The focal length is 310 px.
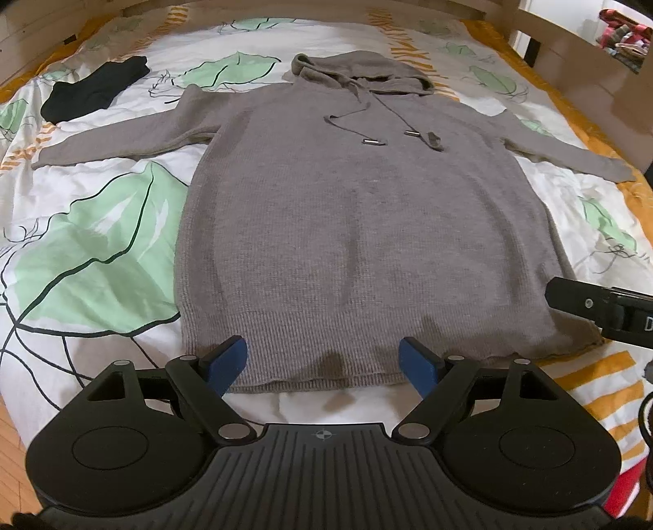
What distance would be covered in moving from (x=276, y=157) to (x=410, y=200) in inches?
6.47

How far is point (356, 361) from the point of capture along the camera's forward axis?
21.5 cm

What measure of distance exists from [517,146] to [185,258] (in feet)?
1.644

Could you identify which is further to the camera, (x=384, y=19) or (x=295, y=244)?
(x=384, y=19)

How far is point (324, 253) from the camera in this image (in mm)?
266

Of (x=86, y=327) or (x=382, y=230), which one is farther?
(x=382, y=230)

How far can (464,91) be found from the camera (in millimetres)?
519

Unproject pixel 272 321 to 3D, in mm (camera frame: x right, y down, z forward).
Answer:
(-39, 37, 229)

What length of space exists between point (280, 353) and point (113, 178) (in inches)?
12.35

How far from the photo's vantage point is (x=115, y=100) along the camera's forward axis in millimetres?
467

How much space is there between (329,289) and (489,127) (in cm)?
41.6

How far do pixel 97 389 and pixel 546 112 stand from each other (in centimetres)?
88.4

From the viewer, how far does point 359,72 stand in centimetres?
48.7

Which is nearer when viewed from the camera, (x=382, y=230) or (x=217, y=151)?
(x=382, y=230)

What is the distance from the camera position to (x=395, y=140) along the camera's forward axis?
37.6 cm

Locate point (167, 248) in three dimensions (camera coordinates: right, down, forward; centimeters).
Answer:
(-14.9, -2.3, 26.2)

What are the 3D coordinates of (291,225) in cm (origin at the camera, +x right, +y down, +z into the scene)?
(-3.0, -4.5, 28.4)

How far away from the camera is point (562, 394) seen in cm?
6.2

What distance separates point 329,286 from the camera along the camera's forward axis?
0.249 metres

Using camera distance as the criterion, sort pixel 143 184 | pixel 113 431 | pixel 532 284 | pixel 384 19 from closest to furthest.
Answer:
pixel 113 431, pixel 532 284, pixel 143 184, pixel 384 19

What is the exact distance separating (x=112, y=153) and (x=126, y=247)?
0.213 meters

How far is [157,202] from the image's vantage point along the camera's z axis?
11.65 inches

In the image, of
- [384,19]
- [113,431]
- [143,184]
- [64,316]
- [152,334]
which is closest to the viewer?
[113,431]
